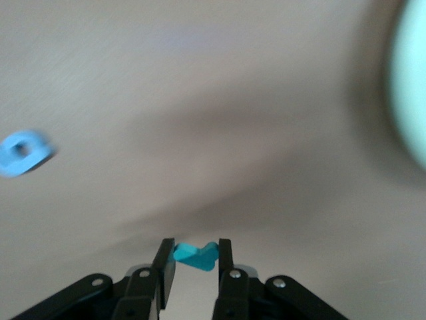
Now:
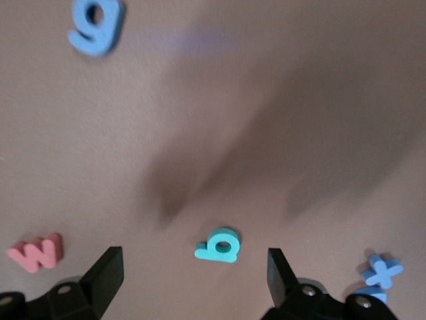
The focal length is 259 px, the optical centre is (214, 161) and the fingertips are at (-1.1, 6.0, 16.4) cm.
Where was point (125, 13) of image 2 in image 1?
[56, 152]
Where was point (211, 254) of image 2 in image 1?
out of view
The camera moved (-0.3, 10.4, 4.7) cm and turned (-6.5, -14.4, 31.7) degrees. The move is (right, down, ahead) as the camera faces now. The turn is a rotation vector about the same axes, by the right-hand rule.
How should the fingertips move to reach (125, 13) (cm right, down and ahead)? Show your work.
Same point in image 1: (56, 152)
Lens distortion: small
Without the rotation = (56, 152) rotated by (6.5, 14.4, -31.7) degrees = (142, 185)
Disparity in y = 185 − 13 = 172 px
Pixels from centre = 185 − 161 = 24 px
Depth = (focal length × move down − pixels from centre × move ahead) ÷ disparity = (259 × 10.4 − 24 × 4.7) ÷ 172 = (2693.6 − 112.8) ÷ 172 = 2580.8 ÷ 172 = 15.0 cm
Right of the camera = (x − centre x) × depth ÷ focal length = (125 − 214) × 15.0 ÷ 259 = -5.2 cm
Down from the camera = (y − centre y) × depth ÷ focal length = (13 − 161) × 15.0 ÷ 259 = -8.6 cm
From the fingertips = (right, down, depth) − fingertips = (-5.2, -8.6, 15.0) − (-1.1, 6.0, 16.4) = (-4.1, -14.6, -1.4) cm
Between the fingers? no
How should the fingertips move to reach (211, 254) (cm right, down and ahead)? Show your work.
Same point in image 1: out of view, so can't triangulate
Depth ≈ 19.3 cm
Right of the camera = (x − centre x) × depth ÷ focal length = (211 − 214) × 19.3 ÷ 259 = -0.2 cm
Down from the camera = (y − centre y) × depth ÷ focal length = (254 − 161) × 19.3 ÷ 259 = 6.9 cm
From the fingertips = (right, down, depth) − fingertips = (-0.2, 6.9, 19.3) − (-1.1, 6.0, 16.4) = (0.9, 0.9, 2.9) cm
Between the fingers? no
